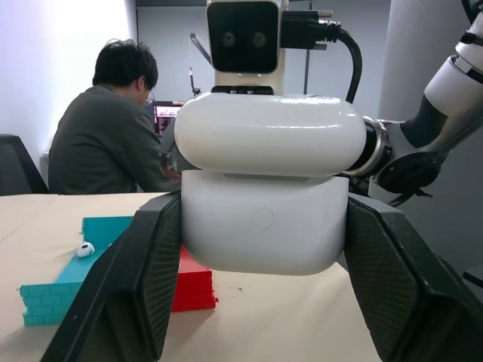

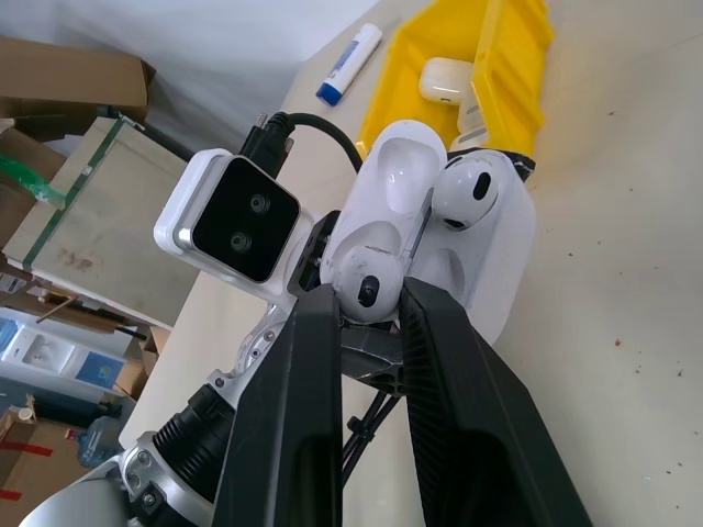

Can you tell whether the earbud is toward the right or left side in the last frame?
right
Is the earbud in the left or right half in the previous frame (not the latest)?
left
